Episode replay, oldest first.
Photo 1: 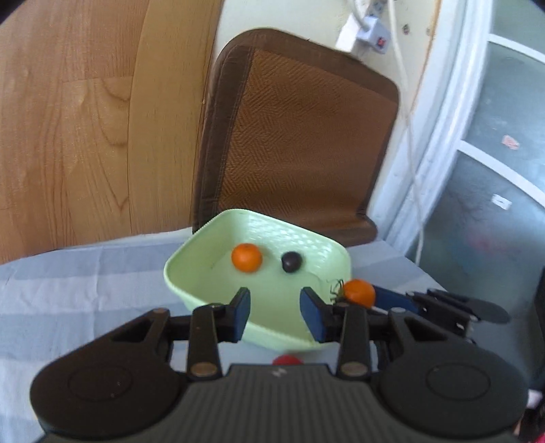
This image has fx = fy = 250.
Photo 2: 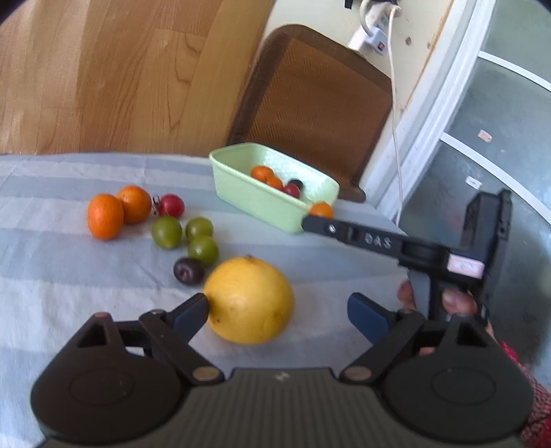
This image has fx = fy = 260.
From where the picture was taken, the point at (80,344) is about 2.4 inches away.
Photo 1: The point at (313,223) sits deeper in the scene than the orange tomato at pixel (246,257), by 6.4 inches.
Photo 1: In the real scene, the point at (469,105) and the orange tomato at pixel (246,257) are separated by 20.0 inches, point to point.
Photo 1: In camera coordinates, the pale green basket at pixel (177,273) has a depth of 9.2 inches.
